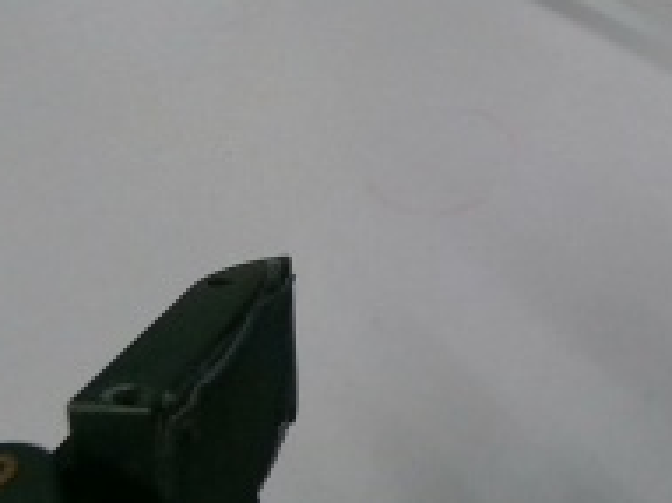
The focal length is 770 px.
Is the spot at pixel (603,156) nearer to the camera than the spot at pixel (610,476), or the other way round?
The spot at pixel (610,476)
Find the distance between the spot at pixel (564,476) and the camera. Report lengths in centimetres.
13.7 cm
how about the spot at pixel (121,89), is it farther than 62 cm from the camera
Write 1 for yes and 0 for no.
0
